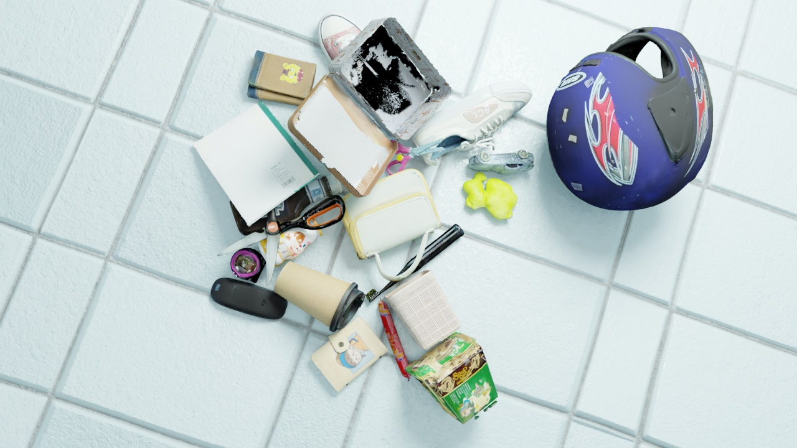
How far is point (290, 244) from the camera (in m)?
0.97
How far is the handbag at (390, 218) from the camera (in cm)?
101.3
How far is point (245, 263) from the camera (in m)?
0.98
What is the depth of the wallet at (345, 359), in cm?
100.6
